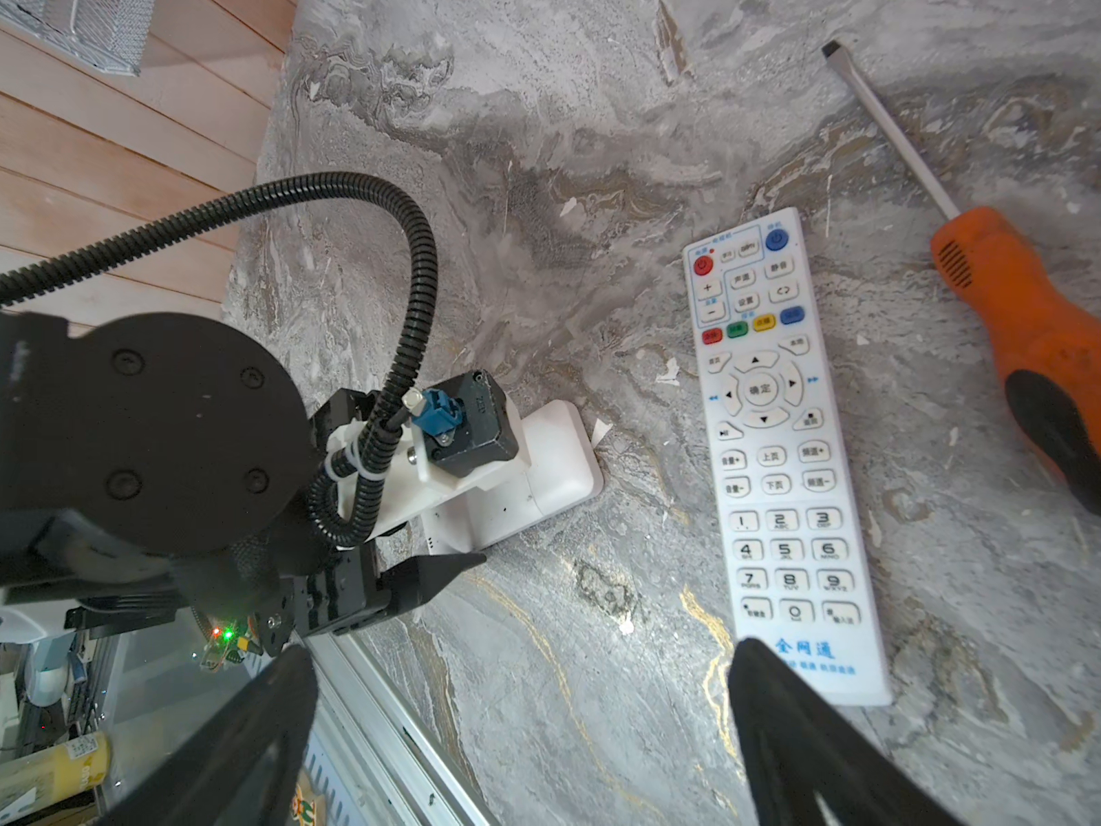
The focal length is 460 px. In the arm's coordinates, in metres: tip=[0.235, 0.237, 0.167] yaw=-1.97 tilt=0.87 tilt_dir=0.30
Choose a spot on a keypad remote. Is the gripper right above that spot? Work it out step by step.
Keypad remote: pixel (781, 458)
Going straight down, the gripper lands at: (712, 563)
Offset right in the image ≈ 0.035 m
Offset up in the image ≈ 0.044 m
Image right, in the arm's axes = (cos(yaw), sin(yaw)) = (cos(-1.97), sin(-1.97)) = (-0.389, -0.921)
Image up, in the arm's axes = (-sin(yaw), cos(yaw)) = (0.921, -0.389)
Move = offset right · image right + offset up · image up = 0.035 · (-0.389, -0.921) + 0.044 · (0.921, -0.389) = (0.027, -0.049) m
Target = tip + move = (0.235, 0.237) + (0.027, -0.049) = (0.262, 0.188) m
Length of the move = √(0.027² + (-0.049)²) = 0.056 m
Lined up (within 0.02 m)? 0.056 ≥ 0.02, so no
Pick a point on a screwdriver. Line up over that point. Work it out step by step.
Screwdriver: pixel (1003, 286)
Going straight down, the gripper lands at: (712, 563)
Offset right in the image ≈ 0.103 m
Offset up in the image ≈ 0.095 m
Image right, in the arm's axes = (cos(yaw), sin(yaw)) = (cos(-1.97), sin(-1.97)) = (-0.389, -0.921)
Image up, in the arm's axes = (-sin(yaw), cos(yaw)) = (0.921, -0.389)
Move = offset right · image right + offset up · image up = 0.103 · (-0.389, -0.921) + 0.095 · (0.921, -0.389) = (0.047, -0.132) m
Target = tip + move = (0.235, 0.237) + (0.047, -0.132) = (0.282, 0.105) m
Length of the move = √(0.047² + (-0.132)²) = 0.140 m
Lined up before the move (within 0.02 m)? 0.140 ≥ 0.02, so no
